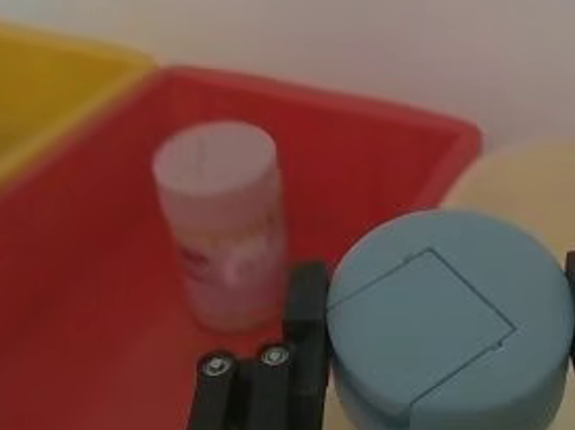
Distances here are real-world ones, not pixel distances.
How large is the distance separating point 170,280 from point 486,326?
0.894ft

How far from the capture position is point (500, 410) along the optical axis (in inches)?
5.85

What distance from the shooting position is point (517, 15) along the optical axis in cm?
39.4

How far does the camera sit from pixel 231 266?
1.137 feet

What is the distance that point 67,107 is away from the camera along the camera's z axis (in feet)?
1.634

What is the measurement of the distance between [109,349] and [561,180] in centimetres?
21.2

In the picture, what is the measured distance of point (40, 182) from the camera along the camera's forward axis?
1.224 ft

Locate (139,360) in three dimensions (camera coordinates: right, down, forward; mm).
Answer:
(-62, 62, 381)

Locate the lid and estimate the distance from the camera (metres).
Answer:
[442, 332], 0.158 metres

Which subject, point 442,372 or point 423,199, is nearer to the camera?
point 442,372

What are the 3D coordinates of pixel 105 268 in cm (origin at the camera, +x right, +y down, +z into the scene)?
(-8.5, 2.4, 41.5)

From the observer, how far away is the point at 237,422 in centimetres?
14.9

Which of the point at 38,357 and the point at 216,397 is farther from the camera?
the point at 38,357

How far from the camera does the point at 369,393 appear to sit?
155mm

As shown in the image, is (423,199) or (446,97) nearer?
(423,199)

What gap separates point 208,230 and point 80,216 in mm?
86

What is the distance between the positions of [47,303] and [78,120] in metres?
0.085

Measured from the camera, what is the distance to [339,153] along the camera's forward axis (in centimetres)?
40.8
